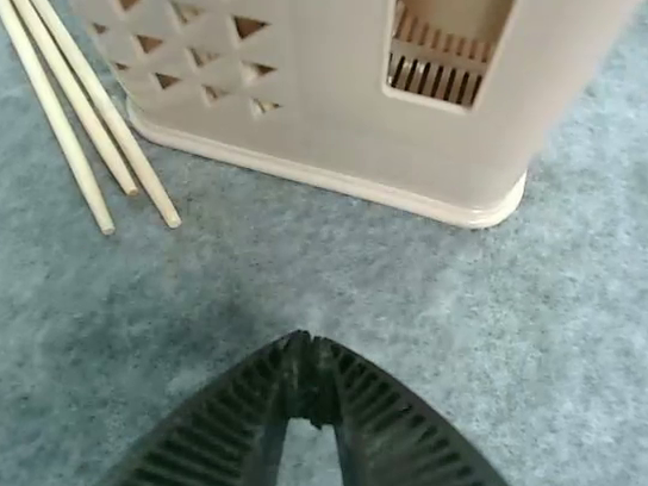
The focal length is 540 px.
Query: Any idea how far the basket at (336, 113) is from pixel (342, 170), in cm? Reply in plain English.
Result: About 3.2 cm apart.
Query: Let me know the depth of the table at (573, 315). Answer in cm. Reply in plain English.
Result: 16.7 cm, roughly.
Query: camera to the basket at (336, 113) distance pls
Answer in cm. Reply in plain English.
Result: It's about 14.9 cm away.
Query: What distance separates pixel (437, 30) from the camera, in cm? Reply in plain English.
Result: 12.2 cm.
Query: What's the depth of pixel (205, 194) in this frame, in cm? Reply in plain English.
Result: Around 18.6 cm.
